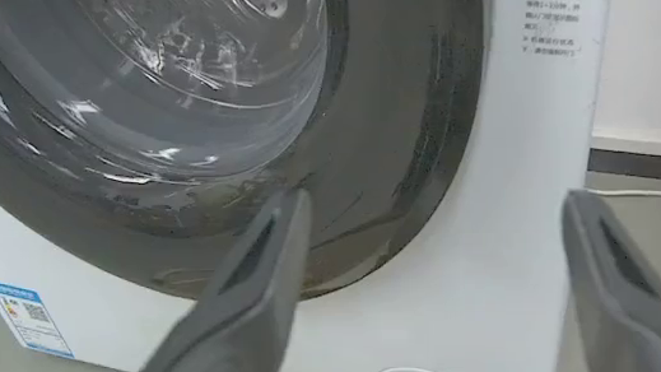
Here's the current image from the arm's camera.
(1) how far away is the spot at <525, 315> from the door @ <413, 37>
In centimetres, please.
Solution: Best guess: 24.2 cm.
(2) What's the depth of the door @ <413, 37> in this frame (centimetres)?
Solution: Approximately 33.5 cm.
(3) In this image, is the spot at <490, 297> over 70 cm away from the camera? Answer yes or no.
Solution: no
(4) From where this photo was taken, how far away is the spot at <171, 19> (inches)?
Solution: The camera is 20.1 in from the spot at <171, 19>.
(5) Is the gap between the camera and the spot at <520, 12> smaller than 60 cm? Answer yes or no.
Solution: yes
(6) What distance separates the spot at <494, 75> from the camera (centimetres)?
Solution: About 37.0 cm.
